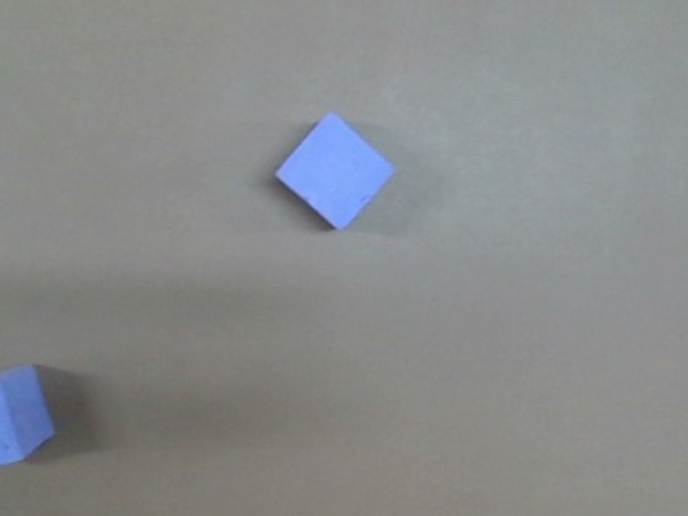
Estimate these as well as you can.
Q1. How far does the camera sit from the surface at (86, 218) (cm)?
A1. 57.0

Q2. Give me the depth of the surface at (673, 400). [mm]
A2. 594

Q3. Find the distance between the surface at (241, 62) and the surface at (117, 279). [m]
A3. 0.191

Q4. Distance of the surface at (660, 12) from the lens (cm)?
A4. 57.5

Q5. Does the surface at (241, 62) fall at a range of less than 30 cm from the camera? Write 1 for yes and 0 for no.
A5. 0

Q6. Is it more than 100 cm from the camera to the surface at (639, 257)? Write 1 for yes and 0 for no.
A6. 0

